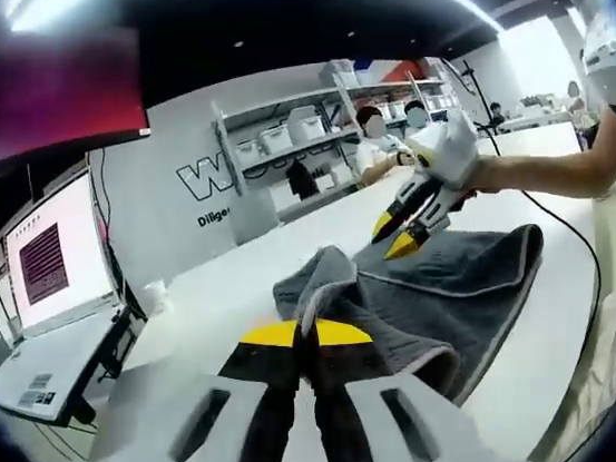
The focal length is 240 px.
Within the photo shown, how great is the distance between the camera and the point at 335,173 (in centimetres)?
290.4

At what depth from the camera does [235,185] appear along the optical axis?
110.39 inches

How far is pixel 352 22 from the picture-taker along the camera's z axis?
2244mm

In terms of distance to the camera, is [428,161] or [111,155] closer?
[428,161]

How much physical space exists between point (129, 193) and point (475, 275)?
3.125 metres

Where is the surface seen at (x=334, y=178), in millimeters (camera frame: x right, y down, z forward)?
(339, -658, 2922)

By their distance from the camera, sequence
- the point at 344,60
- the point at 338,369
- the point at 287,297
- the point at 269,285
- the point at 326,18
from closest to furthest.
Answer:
the point at 338,369 < the point at 287,297 < the point at 269,285 < the point at 326,18 < the point at 344,60

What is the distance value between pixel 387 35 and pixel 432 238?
3.937 metres

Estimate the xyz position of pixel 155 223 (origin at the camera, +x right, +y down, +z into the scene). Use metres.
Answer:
(-1.820, -0.070, 2.402)

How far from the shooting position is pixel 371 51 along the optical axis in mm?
3005

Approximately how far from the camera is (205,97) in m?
2.574

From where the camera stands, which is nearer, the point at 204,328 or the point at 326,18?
the point at 204,328

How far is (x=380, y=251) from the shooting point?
43.3cm

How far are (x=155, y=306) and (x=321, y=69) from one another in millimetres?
3773

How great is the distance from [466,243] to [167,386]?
501 mm

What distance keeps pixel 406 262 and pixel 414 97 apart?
3834 mm

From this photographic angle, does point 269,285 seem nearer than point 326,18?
Yes

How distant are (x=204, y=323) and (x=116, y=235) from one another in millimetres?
2686

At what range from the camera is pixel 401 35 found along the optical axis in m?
2.632

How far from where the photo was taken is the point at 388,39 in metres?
2.733

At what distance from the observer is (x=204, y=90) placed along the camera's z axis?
8.392 feet

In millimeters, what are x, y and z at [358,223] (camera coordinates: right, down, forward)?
(154, -23, 714)

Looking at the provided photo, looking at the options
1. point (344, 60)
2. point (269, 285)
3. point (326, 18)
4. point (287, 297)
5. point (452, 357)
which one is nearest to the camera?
point (452, 357)
